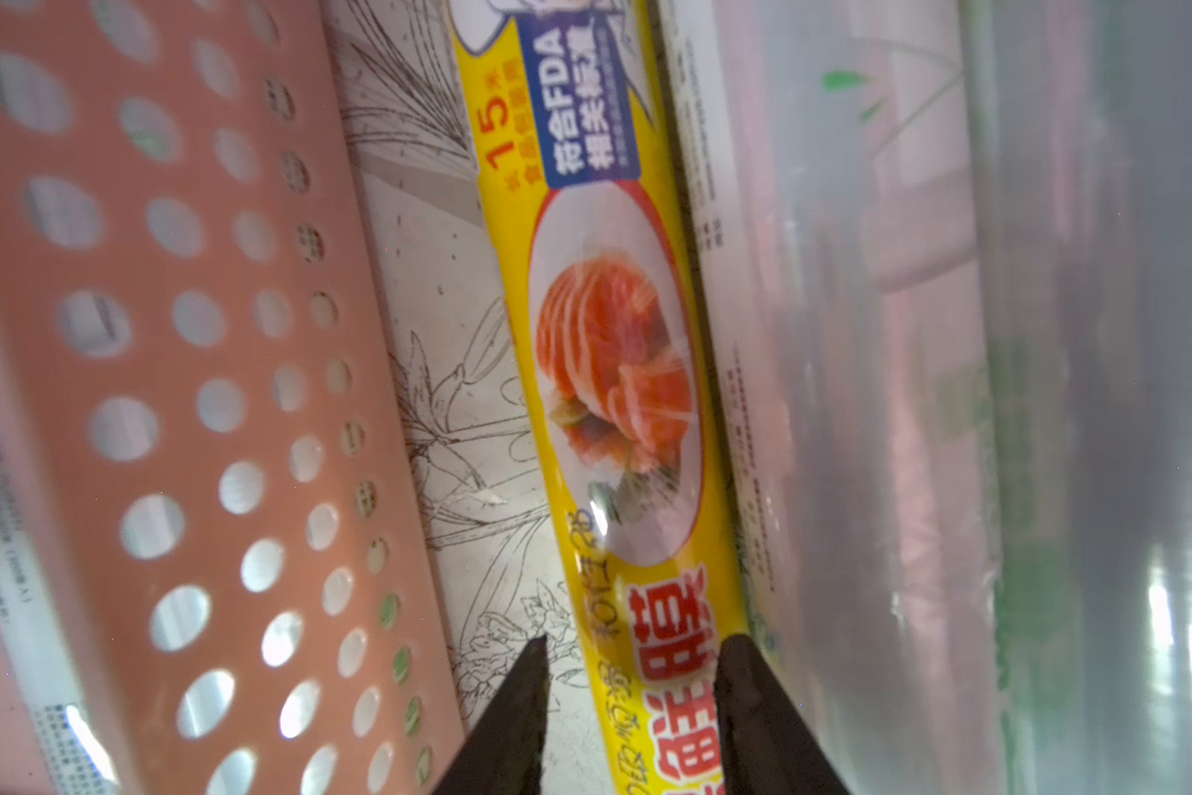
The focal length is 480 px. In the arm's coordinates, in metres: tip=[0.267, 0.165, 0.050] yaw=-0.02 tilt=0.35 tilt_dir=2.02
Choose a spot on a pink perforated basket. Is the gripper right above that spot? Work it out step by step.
Pink perforated basket: at (159, 370)
Spot straight below the gripper: (643, 654)
Error right in the picture ≈ -0.074 m
Error up in the picture ≈ 0.055 m
Picture right, in the arm's axes = (cos(yaw), sin(yaw)) = (cos(-0.02), sin(-0.02)) = (1.000, -0.020)
Picture up, in the arm's axes = (-sin(yaw), cos(yaw)) = (0.020, 1.000)
Move = error right × picture right + error up × picture up = -0.074 × (1.000, -0.020) + 0.055 × (0.020, 1.000) = (-0.073, 0.056) m
Target = tip + move = (0.267, 0.165) + (-0.073, 0.056) = (0.194, 0.221) m
Distance to move = √((-0.073)² + 0.056²) = 0.092 m
Lined up (within 0.02 m)? 0.092 ≥ 0.02, so no
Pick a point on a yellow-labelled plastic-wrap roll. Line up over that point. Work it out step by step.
Yellow-labelled plastic-wrap roll: at (616, 354)
Spot straight below the gripper: (643, 654)
Error right in the picture ≈ -0.005 m
Error up in the picture ≈ 0.057 m
Picture right, in the arm's axes = (cos(yaw), sin(yaw)) = (cos(-0.02), sin(-0.02)) = (1.000, -0.020)
Picture up, in the arm's axes = (-sin(yaw), cos(yaw)) = (0.020, 1.000)
Move = error right × picture right + error up × picture up = -0.005 × (1.000, -0.020) + 0.057 × (0.020, 1.000) = (-0.004, 0.057) m
Target = tip + move = (0.267, 0.165) + (-0.004, 0.057) = (0.263, 0.222) m
Distance to move = √((-0.004)² + 0.057²) = 0.057 m
Already lined up (within 0.02 m)? 0.057 ≥ 0.02, so no
